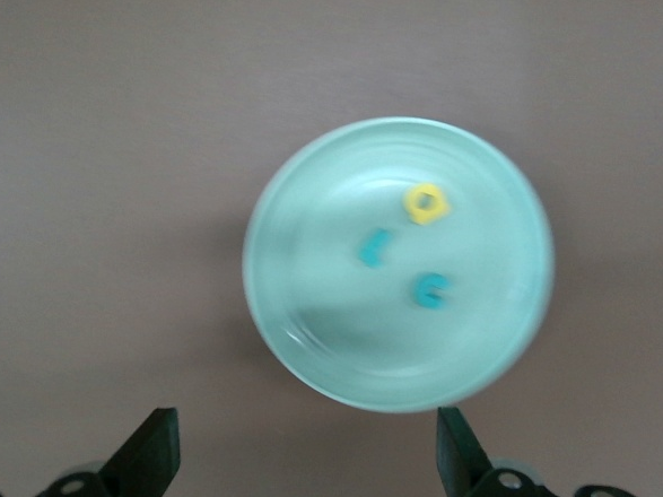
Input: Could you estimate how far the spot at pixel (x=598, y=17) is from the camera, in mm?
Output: 275 mm.
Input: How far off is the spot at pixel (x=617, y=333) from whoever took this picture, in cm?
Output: 31.5 cm.
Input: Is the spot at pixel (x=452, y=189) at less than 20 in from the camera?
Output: Yes.
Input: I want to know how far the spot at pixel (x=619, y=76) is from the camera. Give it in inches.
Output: 11.1 in.
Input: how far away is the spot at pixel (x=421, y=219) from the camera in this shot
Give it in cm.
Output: 29.2 cm.
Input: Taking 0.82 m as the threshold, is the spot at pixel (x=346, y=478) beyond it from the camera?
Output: No.
